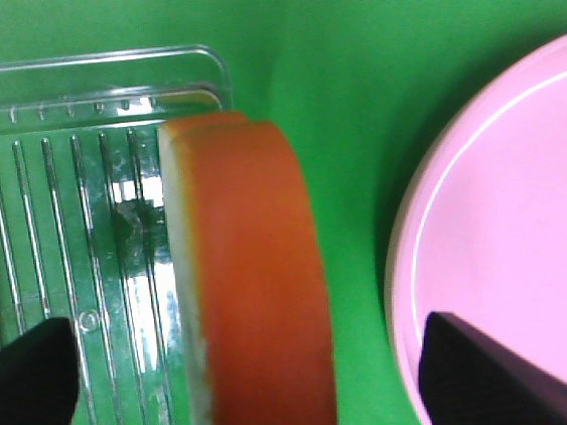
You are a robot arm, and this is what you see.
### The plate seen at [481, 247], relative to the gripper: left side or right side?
Looks like right.

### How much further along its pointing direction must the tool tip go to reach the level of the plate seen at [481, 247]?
Looks like 0.091 metres.

